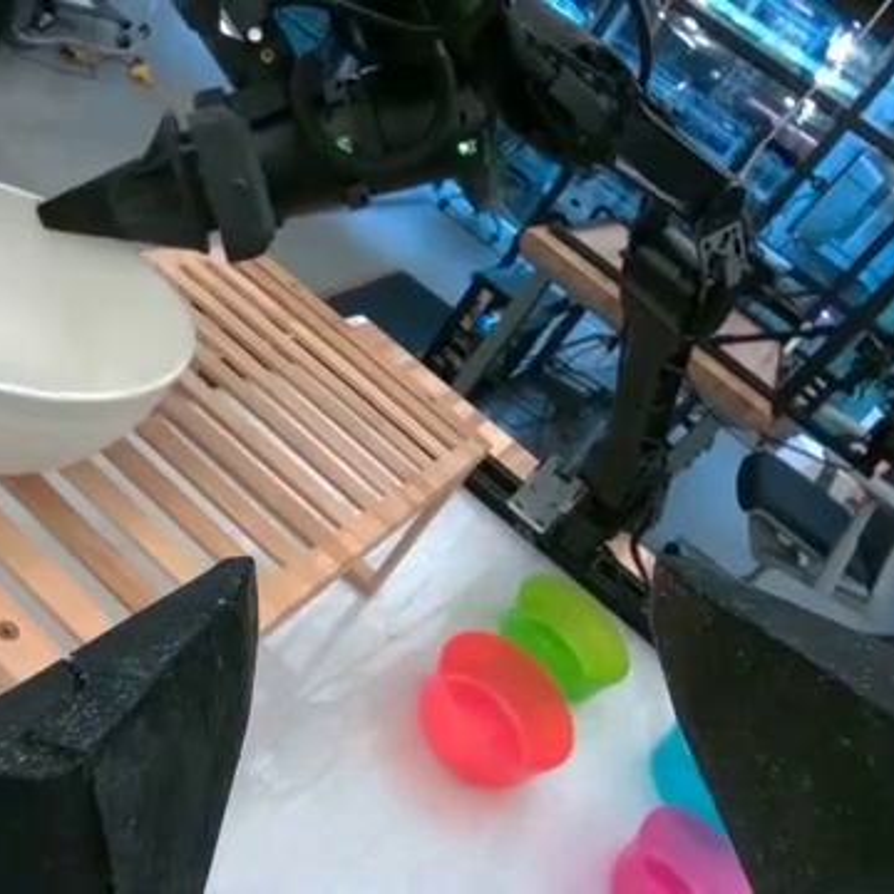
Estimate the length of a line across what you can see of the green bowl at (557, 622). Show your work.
Real span ≈ 11.4 cm
Opposite edges: (519, 588), (612, 681)
Span in the image = sqrt((612 - 519)^2 + (681 - 588)^2) = 132 px
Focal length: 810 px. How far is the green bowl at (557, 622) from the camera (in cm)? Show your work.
Depth = focal length * real span / span in the image = 810 * 11.4 / 132 = 70.0 cm
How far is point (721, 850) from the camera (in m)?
0.621
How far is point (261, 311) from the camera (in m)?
0.571
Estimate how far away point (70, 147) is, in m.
3.057
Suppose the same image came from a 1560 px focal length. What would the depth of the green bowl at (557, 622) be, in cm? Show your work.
Depth = focal length * real span / span in the image = 1560 * 11.4 / 132 = 134.7 cm
